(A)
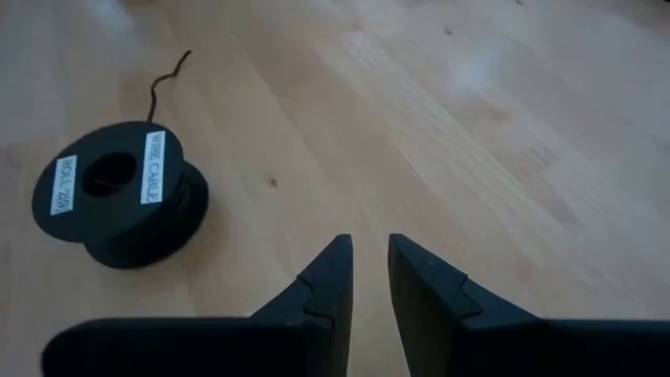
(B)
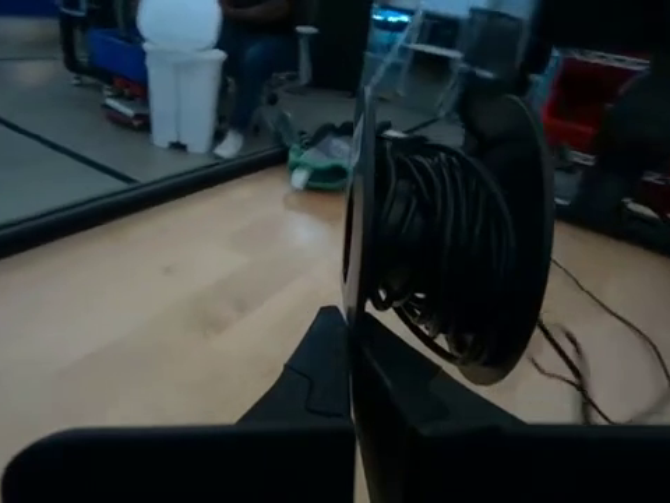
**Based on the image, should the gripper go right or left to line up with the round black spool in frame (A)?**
left

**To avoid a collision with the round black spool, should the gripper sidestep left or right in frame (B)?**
left

